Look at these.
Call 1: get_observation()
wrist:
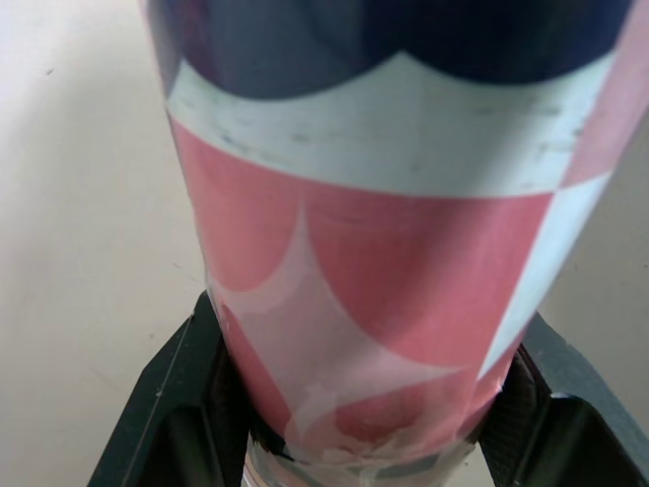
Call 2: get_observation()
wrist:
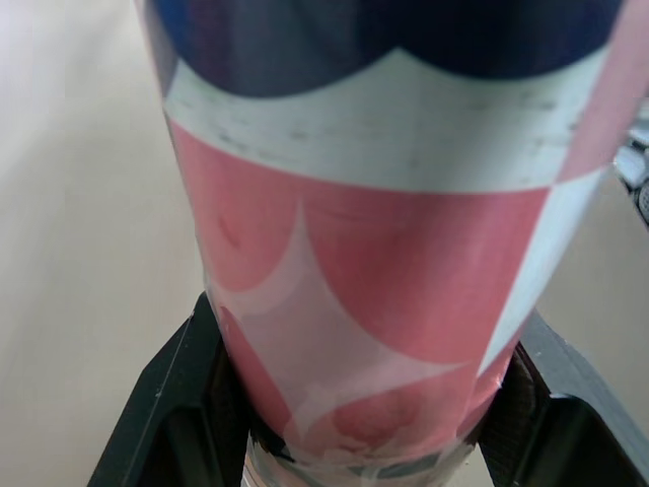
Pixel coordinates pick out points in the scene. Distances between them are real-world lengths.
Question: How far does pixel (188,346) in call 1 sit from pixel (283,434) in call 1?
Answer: About 0.8 inches, straight-line.

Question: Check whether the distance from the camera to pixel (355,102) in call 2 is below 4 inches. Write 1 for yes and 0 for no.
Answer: 1

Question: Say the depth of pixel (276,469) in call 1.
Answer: 2.8 inches.

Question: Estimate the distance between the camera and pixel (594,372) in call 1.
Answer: About 2.5 inches.

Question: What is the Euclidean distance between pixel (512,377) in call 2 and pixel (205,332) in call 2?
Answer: roughly 2.0 inches

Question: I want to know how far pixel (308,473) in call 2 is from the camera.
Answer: Maybe 2.5 inches.

